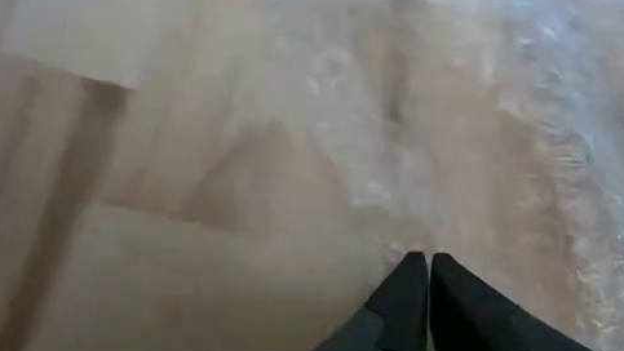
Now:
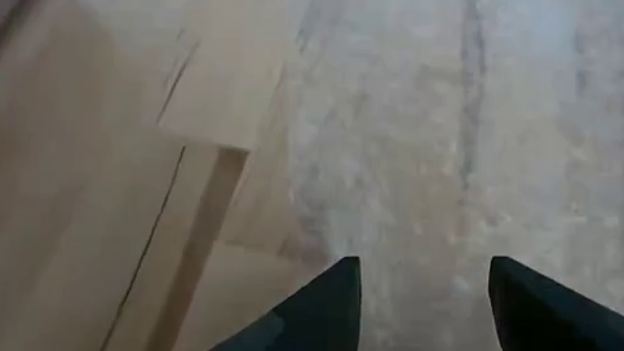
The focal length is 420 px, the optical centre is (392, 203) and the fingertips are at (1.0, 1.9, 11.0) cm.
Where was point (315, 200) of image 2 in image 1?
[223, 149]
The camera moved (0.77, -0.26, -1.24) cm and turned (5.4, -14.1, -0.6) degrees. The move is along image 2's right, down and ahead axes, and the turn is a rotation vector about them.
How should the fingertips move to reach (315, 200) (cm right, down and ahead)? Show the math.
In image 1: (223, 149)
Lens distortion: small
Without the rotation = (223, 149) rotated by (-5.4, 14.1, 0.6) degrees = (335, 190)
Shift in x = 335 - 315 = 20 px
Pixels from centre = 335 - 392 = -57 px
Depth = (focal length * move right - pixels from centre * move ahead) / shift = (420 * 0.77 - (-57) * (-1.24)) / 20 = (323.4 - 70.68) / 20 = 252.72 / 20 = 12.6 cm
Right of the camera = (x - centre x) * depth / focal length = (315 - 392) * 12.6 / 420 = -2.3 cm
Down from the camera = (y - centre y) * depth / focal length = (200 - 203) * 12.6 / 420 = -0.1 cm
From the fingertips = (right, down, depth) - fingertips = (-2.3, -0.1, 12.6) - (1.0, 1.9, 11.0) = (-3.3, -2.0, 1.6) cm
Between the fingers? no
